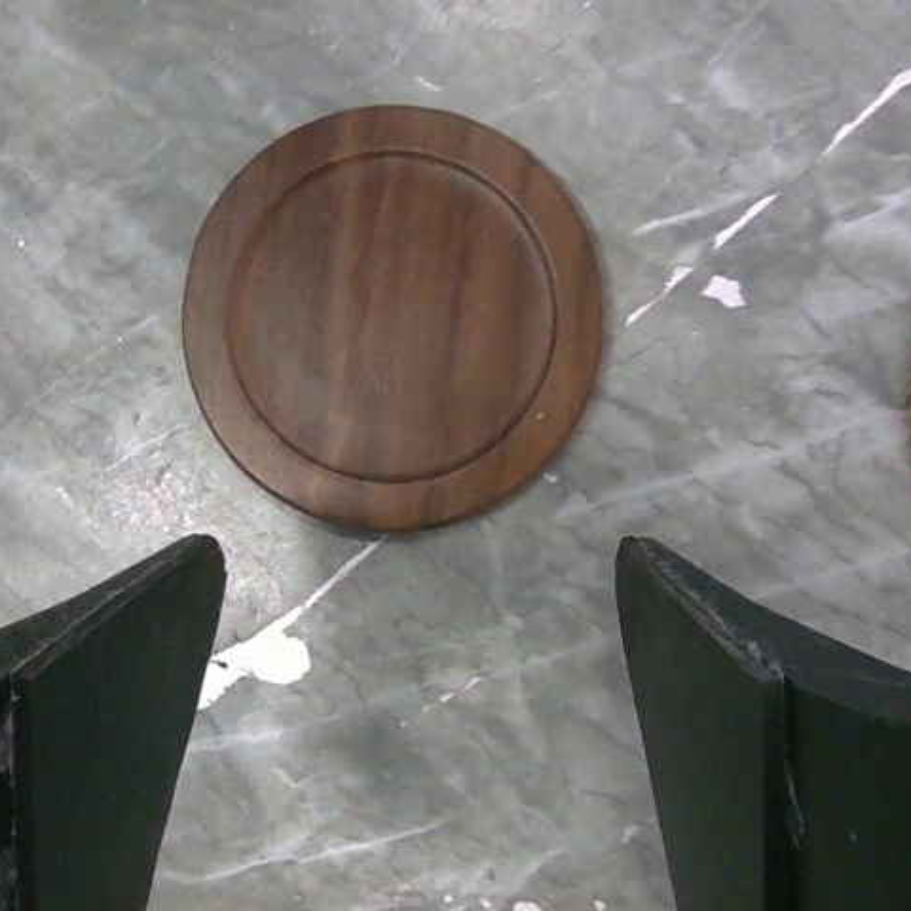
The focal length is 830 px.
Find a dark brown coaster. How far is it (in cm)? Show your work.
Location: (391, 298)
Endpoints: (393, 107), (393, 530)
Apparent span = 530 - 107 = 423 px
True span: about 9.0 cm
Distance = focal length * true span / apparent span = 830 * 9.0 / 423 = 17.7 cm
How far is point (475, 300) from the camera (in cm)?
17.4
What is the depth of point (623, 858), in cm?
17.9
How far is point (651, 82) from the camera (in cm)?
17.6
